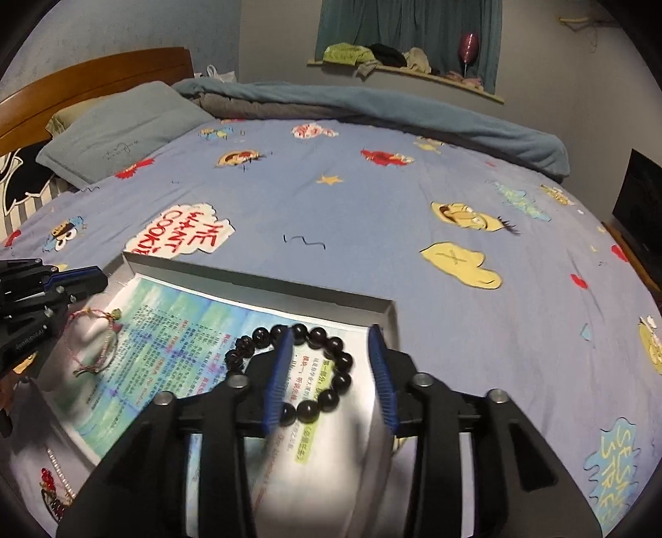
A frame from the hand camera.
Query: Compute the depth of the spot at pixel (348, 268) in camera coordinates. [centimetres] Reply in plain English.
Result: In camera coordinates, the spot at pixel (348, 268) has a depth of 25.4 centimetres.
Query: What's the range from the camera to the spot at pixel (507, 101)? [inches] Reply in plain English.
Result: The distance from the camera to the spot at pixel (507, 101) is 51.1 inches.
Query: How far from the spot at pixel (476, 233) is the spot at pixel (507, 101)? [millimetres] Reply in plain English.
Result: Going straight from the spot at pixel (507, 101) to the spot at pixel (476, 233) covers 2037 millimetres.
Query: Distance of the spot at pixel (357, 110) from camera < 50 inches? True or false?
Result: True
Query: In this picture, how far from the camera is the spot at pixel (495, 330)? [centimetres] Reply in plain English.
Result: The spot at pixel (495, 330) lies at roughly 19.3 centimetres from the camera.
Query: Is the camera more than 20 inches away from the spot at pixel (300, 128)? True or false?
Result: True
